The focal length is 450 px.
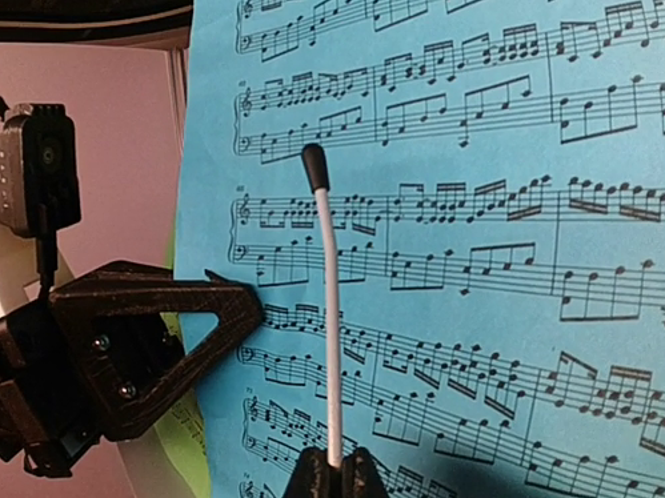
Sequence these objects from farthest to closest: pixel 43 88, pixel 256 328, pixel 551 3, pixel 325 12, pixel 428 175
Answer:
pixel 43 88
pixel 256 328
pixel 325 12
pixel 428 175
pixel 551 3

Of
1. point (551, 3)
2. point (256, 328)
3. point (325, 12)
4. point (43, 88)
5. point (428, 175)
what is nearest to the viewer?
point (551, 3)

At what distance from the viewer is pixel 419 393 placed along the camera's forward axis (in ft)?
0.34

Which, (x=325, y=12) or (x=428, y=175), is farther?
(x=325, y=12)

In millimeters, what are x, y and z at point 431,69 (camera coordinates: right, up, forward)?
(27, 49, 116)

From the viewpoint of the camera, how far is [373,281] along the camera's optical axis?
0.416 feet

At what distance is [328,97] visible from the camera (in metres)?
0.14

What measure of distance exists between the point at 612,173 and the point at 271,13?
13.4 cm

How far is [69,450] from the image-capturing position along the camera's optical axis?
0.475 feet

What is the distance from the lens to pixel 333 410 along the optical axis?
8.5 centimetres

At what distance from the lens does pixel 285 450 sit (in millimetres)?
147

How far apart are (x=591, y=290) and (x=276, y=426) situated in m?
0.11

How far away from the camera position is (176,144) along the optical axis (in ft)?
2.58

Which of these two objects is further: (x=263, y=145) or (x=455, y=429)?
(x=263, y=145)

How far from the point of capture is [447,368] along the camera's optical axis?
10.0 cm

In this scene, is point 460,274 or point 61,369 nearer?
point 460,274

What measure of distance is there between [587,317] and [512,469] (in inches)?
1.50

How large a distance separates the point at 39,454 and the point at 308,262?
0.426 feet

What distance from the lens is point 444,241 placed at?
113 mm

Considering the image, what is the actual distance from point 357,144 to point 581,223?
0.07 meters

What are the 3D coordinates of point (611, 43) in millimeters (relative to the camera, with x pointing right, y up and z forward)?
(59, 43, 76)

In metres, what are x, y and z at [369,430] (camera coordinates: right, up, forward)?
(0.010, -0.050, 0.117)

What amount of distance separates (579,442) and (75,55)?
0.81 meters
